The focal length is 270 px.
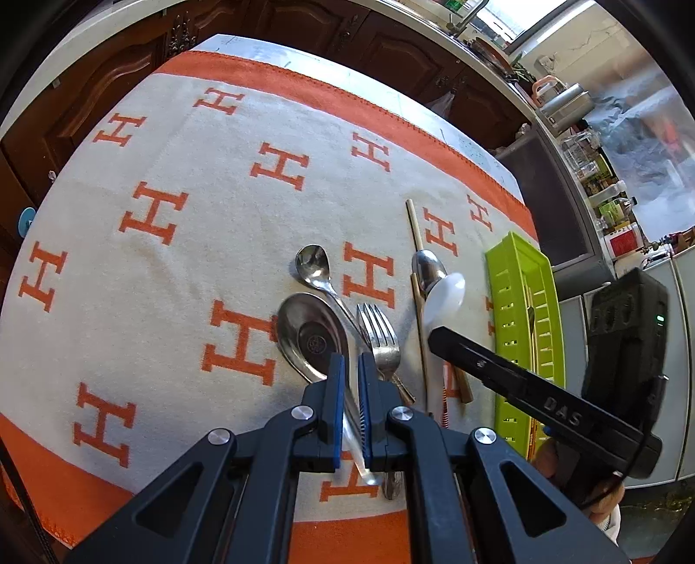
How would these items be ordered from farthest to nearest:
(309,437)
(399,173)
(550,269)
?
(550,269) > (399,173) > (309,437)

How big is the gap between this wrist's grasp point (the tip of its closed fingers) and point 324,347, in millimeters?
44

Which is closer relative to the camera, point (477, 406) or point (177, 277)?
point (177, 277)

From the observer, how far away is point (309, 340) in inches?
6.70

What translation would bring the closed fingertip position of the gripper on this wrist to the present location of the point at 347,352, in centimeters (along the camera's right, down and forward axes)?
(0.1, 0.5, 4.8)

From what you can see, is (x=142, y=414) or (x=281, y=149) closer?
(x=142, y=414)

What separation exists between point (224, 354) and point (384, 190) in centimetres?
20.5

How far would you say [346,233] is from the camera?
0.21m

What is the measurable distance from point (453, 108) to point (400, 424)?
1.07 metres

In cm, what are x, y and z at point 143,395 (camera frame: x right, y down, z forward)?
(-12.1, 6.0, 11.8)

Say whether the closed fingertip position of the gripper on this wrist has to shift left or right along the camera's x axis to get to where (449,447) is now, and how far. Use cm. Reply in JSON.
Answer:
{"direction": "right", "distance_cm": 3.0}

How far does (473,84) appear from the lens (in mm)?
638

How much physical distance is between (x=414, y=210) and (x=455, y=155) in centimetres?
18.0

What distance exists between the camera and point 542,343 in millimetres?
288

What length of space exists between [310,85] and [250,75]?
78mm

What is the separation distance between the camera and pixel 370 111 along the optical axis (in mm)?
290

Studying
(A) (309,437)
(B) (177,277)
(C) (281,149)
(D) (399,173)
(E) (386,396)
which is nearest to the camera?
(A) (309,437)

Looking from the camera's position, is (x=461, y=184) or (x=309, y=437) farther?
(x=461, y=184)

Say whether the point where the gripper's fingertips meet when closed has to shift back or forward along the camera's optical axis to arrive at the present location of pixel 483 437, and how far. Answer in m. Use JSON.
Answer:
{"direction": "back", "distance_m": 0.070}

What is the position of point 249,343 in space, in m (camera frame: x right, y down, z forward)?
(-0.060, 0.030, 0.157)

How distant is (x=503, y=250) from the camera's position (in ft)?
0.88

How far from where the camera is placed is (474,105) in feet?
2.37

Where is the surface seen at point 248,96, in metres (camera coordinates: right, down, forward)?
(-0.104, -0.212, 0.214)

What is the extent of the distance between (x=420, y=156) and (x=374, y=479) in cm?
35.2

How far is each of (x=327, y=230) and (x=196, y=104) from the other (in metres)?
0.19

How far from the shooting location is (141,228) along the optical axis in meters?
0.14

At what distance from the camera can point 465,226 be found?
0.29 metres
